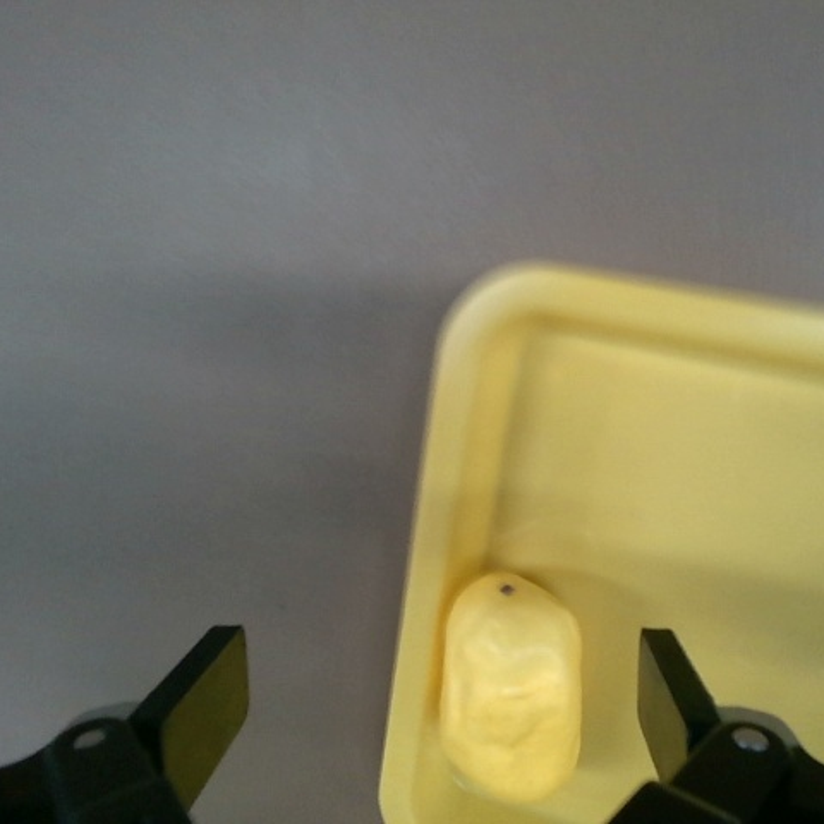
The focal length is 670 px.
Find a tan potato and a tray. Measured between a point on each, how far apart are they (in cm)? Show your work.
Tan potato: at (515, 687), depth ≈ 25.4 cm
Tray: at (756, 430), depth ≈ 25.5 cm
Offset in the image plane ≈ 13.5 cm
Depth offset = 25.5 − 25.4 = 0.1 cm
Total distance = √(offset in the image plane² + depth offset²) = √(13.5² + 0.1²) = 13.5 cm
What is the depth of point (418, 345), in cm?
28.6
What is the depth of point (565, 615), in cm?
25.8
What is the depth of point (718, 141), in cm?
23.8
